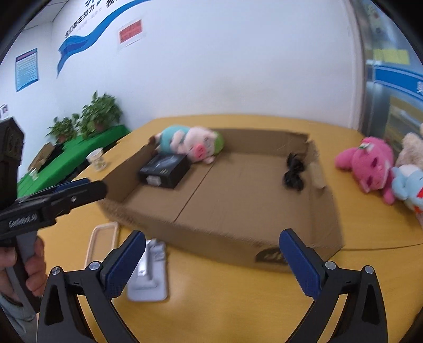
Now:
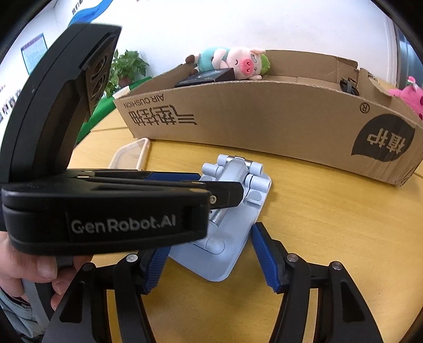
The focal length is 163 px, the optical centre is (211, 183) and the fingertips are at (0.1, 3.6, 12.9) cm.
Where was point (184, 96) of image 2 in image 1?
[138, 212]
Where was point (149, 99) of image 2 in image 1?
[116, 206]
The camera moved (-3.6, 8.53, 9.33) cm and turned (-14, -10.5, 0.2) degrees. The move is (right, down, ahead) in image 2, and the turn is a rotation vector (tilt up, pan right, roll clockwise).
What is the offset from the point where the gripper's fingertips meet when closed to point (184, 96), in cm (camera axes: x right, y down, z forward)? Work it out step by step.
Match in image 1: (138, 212)
Lens distortion: too large to triangulate
Depth: about 15.5 cm
Right of the camera: about -2.9 cm
Down from the camera: about -9.3 cm
From the fingertips = (right, down, depth) - fingertips = (-2.9, -9.3, 15.5) - (0.1, 3.6, 12.9) = (-3.0, -12.9, 2.6) cm
Would the fingertips close on that exact spot? no
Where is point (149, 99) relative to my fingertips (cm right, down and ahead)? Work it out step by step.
Match in image 1: (116, 206)
Lens distortion: too large to triangulate
Depth: about 17.9 cm
Right of the camera: about -8.0 cm
Down from the camera: about -10.8 cm
From the fingertips = (right, down, depth) - fingertips = (-8.0, -10.8, 17.9) - (0.1, 3.6, 12.9) = (-8.1, -14.4, 5.0) cm
Would the fingertips close on that exact spot? no
